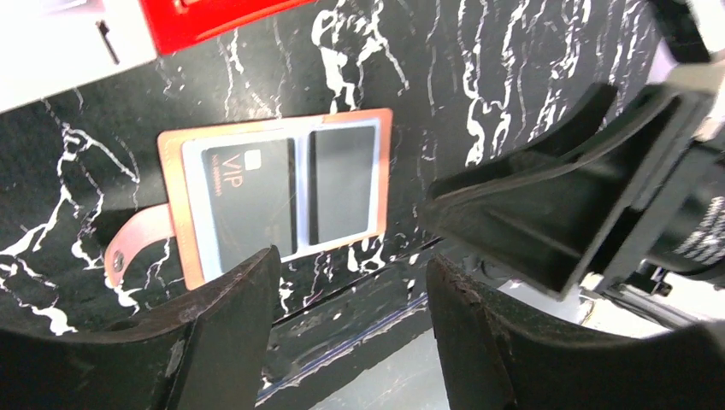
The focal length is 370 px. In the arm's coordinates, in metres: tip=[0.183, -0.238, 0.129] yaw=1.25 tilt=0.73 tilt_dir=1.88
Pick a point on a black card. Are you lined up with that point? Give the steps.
Black card: pixel (248, 168)
Spot straight below the gripper: (247, 172)
Error right in the picture ≈ 0.001 m
Error up in the picture ≈ 0.003 m
Picture right, in the arm's axes = (cos(yaw), sin(yaw)) = (cos(1.25), sin(1.25)) = (0.315, 0.949)
Picture up, in the arm's axes = (-sin(yaw), cos(yaw)) = (-0.949, 0.315)
Move = error right * picture right + error up * picture up = 0.001 * (0.315, 0.949) + 0.003 * (-0.949, 0.315) = (-0.003, 0.002) m
New position = tip + move = (0.183, -0.238) + (-0.003, 0.002) = (0.180, -0.236) m
Distance to move = sqrt((-0.003)^2 + 0.002^2) = 0.004 m
Lined up (within 0.02 m)? 0.004 < 0.02, so yes
